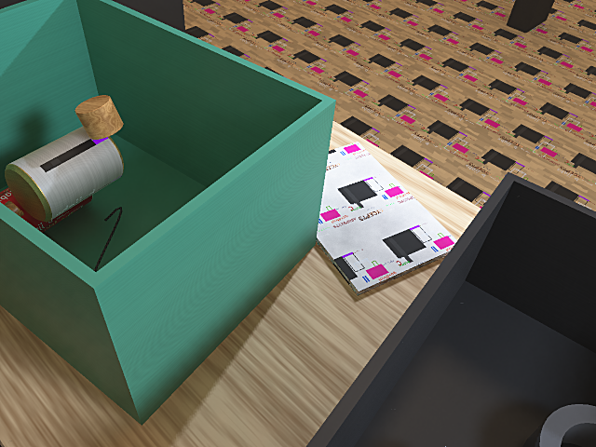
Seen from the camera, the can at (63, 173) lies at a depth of 57cm.
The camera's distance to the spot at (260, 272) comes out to 57cm.
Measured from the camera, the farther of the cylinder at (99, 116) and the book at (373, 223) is the book.
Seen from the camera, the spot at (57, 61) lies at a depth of 69cm.
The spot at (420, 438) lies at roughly 51cm from the camera.
